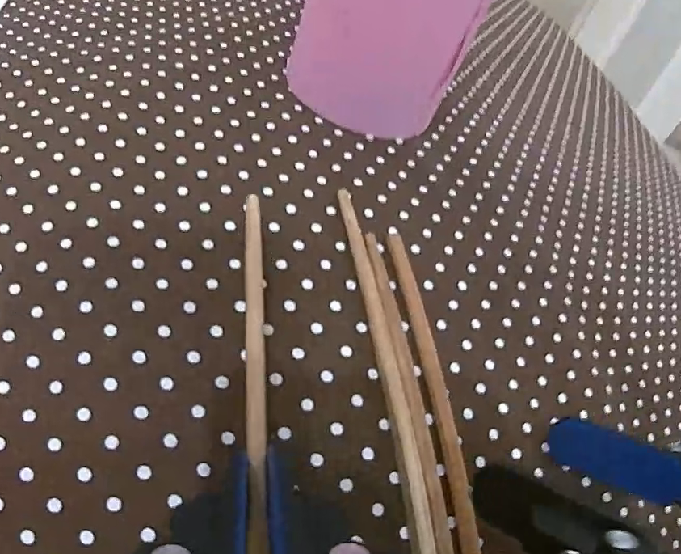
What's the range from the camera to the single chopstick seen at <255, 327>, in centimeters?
14.4

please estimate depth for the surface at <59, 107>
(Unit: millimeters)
178

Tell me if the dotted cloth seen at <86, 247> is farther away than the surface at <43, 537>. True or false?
True.

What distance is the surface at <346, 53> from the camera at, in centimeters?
20.0

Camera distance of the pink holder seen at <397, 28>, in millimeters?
184

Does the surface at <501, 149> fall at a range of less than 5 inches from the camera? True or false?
False.

